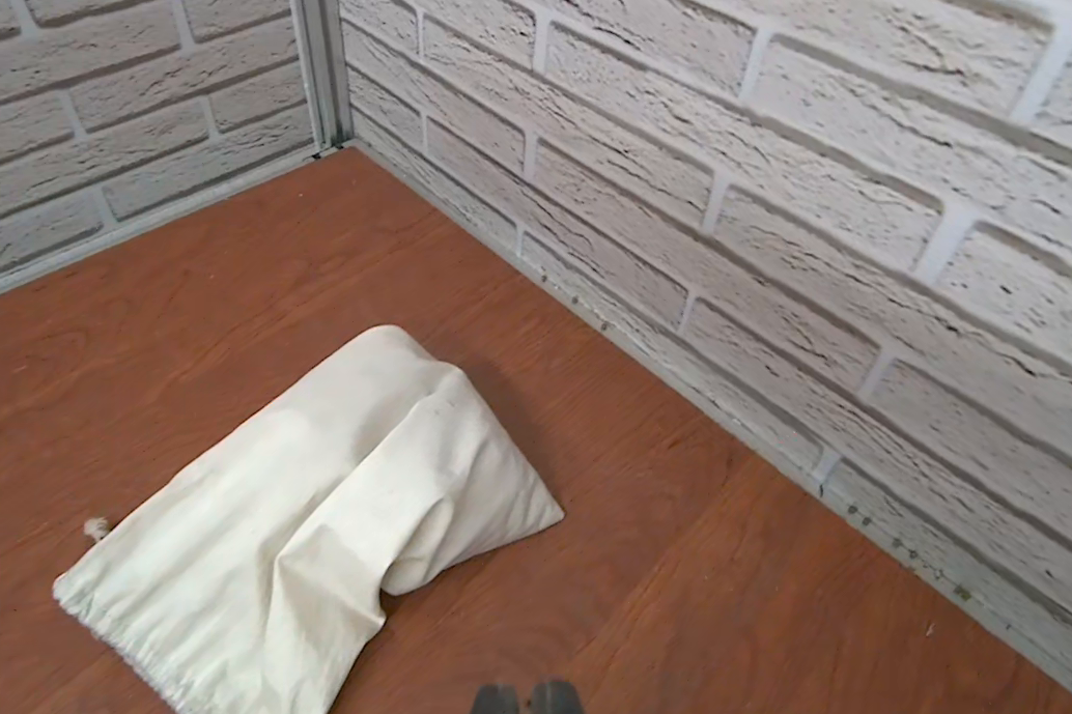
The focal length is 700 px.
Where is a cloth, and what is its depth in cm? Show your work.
Position in the image: (374, 478)
Edge pixels: (219, 443), (382, 617)
Size in the image = √((382 - 219)² + (617 - 443)²) = 238 px
Physical size ≈ 13.2 cm
Distance from the camera = focal length · physical size / size in the image = 700 · 13.2 / 238 = 38.8 cm
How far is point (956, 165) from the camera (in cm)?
36.4
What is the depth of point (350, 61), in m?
0.746
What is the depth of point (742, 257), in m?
0.486
